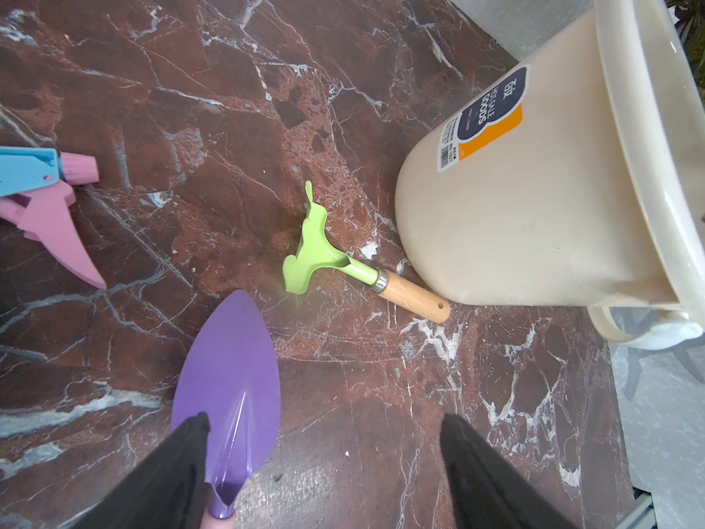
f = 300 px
(1) Sweeping the purple trowel away from the teal spray bottle at (38, 171) means moving it which way in the image, left or right?
Solution: right
(2) Would a gripper starting at the right edge of the image have more or less risk of hitting the purple trowel than one at the left edge?
Solution: less
(3) Would shifting the gripper to the left, as the camera sees it, shrink its sideways misalignment with the teal spray bottle at (38, 171)?
Solution: yes
(4) Which side of the photo is the bucket at (554, 193) not on, right or left?
Solution: left
(5) Suppose the bucket at (554, 193) gets bumped rightward in the photo. Does that move it toward the centre?
Solution: no
